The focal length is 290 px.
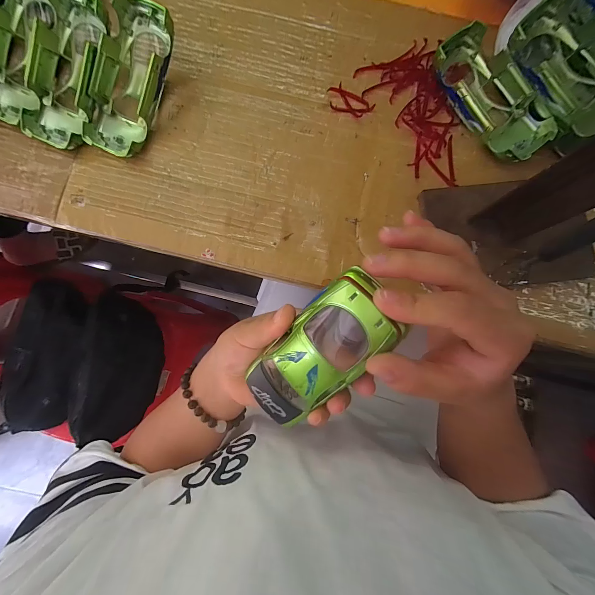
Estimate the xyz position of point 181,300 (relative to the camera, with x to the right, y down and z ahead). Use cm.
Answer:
(-39.6, 0.9, 100.0)

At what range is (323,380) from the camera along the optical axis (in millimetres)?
165

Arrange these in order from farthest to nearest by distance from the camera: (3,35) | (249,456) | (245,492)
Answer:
1. (3,35)
2. (249,456)
3. (245,492)

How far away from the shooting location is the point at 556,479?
105.0 cm

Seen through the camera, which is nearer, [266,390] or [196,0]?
[266,390]

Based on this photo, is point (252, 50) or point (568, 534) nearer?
point (568, 534)

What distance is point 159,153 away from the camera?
0.942ft

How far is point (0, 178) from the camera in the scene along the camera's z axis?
0.921 ft

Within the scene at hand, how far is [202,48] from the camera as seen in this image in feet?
0.98

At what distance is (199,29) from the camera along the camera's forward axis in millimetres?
298

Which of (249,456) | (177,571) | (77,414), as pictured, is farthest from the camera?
(77,414)

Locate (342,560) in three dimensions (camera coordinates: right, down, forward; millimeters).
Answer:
(26, 154, 173)

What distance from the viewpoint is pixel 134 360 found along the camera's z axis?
548 mm

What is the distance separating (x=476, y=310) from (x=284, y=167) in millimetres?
222

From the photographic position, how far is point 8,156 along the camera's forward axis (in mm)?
281

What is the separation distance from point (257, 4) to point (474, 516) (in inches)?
19.86

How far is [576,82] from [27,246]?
108.7 cm

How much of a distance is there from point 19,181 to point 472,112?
43.6cm

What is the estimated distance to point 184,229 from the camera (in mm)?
280

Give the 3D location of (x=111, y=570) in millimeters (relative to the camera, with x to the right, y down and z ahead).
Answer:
(-103, 151, 163)

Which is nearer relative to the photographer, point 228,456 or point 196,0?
point 228,456

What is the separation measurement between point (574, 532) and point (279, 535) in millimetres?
264

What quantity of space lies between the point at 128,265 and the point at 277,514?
1.05m
